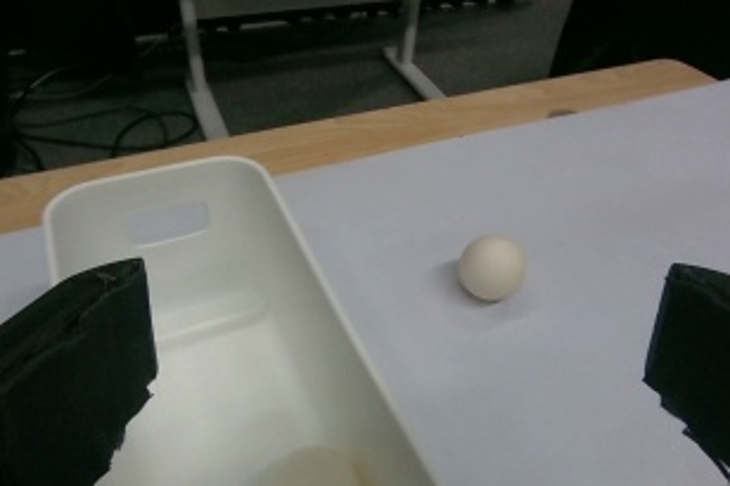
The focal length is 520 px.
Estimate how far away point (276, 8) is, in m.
1.611
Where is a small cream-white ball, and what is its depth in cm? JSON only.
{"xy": [491, 261], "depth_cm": 30.2}
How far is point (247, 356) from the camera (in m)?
0.283
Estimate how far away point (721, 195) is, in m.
0.420
